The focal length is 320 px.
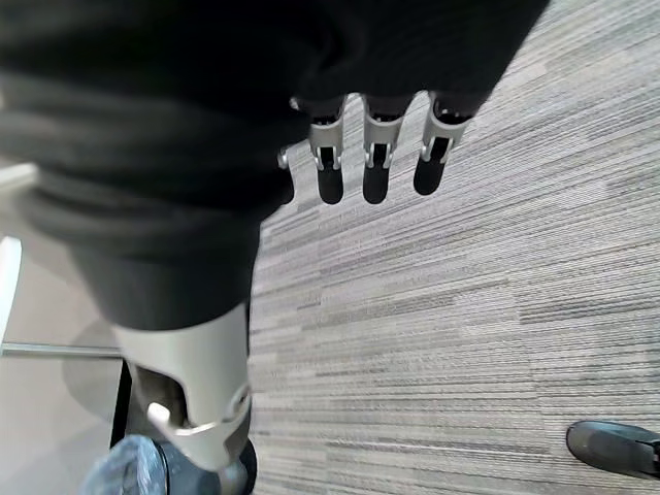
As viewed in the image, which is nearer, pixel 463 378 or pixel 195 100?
pixel 195 100

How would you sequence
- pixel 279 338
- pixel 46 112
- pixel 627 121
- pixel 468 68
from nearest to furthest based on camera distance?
pixel 46 112
pixel 468 68
pixel 627 121
pixel 279 338

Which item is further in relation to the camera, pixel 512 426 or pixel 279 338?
pixel 279 338

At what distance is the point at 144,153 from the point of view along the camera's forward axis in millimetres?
46

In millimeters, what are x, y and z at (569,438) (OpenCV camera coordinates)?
(376, 259, 478)

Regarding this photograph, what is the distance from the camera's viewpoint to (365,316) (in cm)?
71.7

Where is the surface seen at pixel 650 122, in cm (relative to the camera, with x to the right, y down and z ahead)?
(51.6, -21.7, 49.1)

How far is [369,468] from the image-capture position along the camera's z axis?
643 mm

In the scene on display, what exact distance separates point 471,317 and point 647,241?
0.266 m

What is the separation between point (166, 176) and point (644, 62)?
30.75 inches

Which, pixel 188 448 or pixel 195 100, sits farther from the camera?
pixel 188 448

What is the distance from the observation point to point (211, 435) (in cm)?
7.2

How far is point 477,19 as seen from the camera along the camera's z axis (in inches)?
2.42

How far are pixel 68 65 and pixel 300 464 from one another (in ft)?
2.783

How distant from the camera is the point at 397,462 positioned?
24.20 inches

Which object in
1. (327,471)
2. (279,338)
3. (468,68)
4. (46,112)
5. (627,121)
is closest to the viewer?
(46,112)

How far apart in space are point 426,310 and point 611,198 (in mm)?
337

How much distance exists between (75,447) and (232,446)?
5.322 feet

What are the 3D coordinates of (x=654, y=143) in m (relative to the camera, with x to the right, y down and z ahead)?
(0.514, -0.181, 0.483)

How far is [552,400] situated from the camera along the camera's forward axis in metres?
0.501

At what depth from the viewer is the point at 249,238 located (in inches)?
2.41

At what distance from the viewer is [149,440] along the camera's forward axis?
2.363ft

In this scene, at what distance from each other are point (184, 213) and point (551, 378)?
62.8 cm
